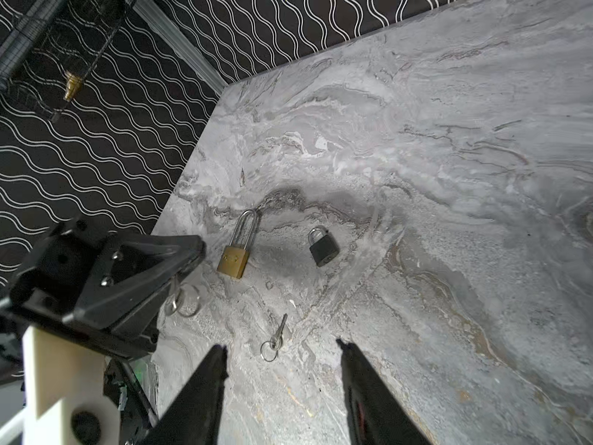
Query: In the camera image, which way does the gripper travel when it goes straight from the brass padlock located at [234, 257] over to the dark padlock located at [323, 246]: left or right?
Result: right
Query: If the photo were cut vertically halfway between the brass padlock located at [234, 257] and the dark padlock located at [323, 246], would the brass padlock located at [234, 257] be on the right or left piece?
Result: left
